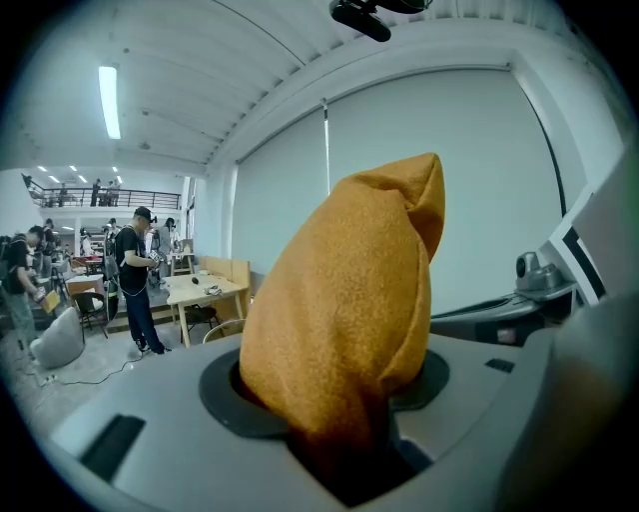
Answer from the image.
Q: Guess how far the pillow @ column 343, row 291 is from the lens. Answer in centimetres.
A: 6.0
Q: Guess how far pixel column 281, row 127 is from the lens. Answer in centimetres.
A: 143.6
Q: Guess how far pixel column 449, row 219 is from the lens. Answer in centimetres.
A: 72.3
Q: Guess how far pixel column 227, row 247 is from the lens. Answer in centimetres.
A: 205.4
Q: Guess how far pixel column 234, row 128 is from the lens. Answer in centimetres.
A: 163.6
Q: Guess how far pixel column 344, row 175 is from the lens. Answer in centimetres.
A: 109.1
